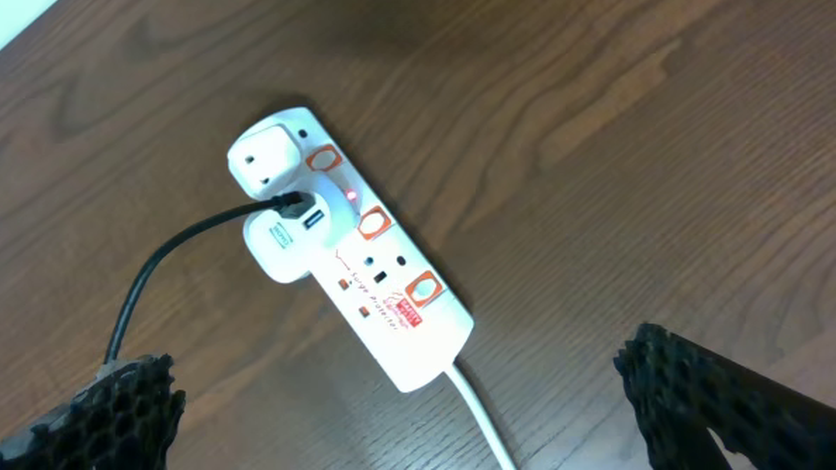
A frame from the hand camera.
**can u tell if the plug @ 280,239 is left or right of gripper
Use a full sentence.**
Relative to my fingers, the plug @ 280,239 is on my left.

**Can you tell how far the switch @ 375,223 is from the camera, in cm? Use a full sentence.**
The switch @ 375,223 appears at a camera distance of 30.4 centimetres.

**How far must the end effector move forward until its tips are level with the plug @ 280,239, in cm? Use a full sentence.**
The axial distance from the jaws to the plug @ 280,239 is 17.3 centimetres.

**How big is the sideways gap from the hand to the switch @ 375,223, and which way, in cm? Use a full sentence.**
Taken left-right from the claw, the switch @ 375,223 is located 0.6 centimetres to the left.

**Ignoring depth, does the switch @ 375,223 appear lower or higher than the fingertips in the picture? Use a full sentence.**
The switch @ 375,223 is higher in the picture.

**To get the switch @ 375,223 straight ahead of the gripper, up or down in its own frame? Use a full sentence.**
In gripper coordinates, pointing straight at the switch @ 375,223 requires the gripper to move down.

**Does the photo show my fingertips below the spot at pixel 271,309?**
Yes.

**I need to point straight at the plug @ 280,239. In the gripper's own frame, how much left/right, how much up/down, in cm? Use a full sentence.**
In the tool frame, pointing the fingers straight at the plug @ 280,239 calls for a shift of 6.2 centimetres to the left and 5.8 centimetres down.

